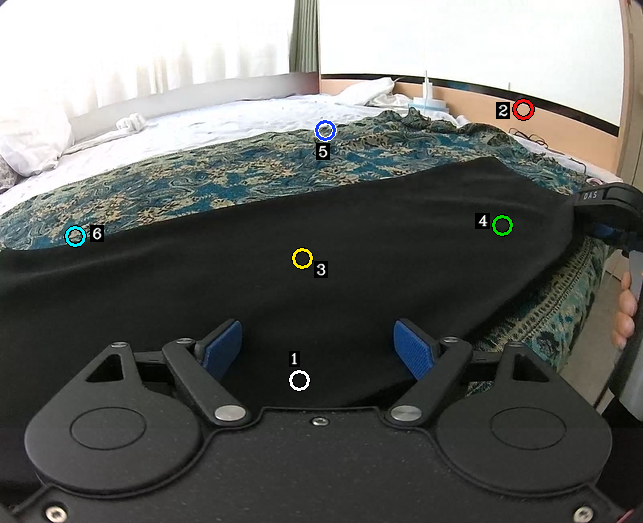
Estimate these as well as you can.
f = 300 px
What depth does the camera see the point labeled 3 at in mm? 200 mm
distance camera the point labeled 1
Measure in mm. 125 mm
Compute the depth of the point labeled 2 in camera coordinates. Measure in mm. 711 mm
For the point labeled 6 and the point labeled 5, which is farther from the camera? the point labeled 5
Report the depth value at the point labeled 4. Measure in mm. 226 mm
